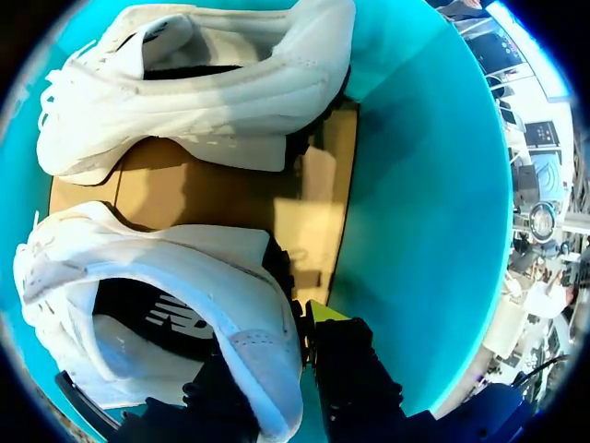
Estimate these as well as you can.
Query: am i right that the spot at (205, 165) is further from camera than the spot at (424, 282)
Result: yes
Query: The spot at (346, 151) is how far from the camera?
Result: 16.4cm
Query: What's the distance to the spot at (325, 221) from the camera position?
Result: 16.3cm
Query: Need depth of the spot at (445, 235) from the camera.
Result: 6.9cm
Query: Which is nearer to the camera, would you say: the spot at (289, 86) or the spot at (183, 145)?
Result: the spot at (289, 86)
